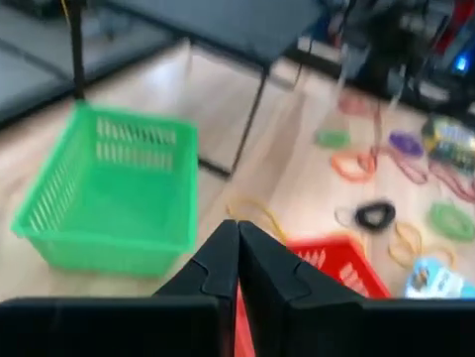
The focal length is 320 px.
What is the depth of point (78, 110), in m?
0.283
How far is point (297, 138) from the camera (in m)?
0.449
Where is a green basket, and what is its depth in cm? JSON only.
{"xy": [106, 216], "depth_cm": 28.0}
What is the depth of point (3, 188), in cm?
27.7
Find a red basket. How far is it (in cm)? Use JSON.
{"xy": [332, 253], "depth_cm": 24.6}
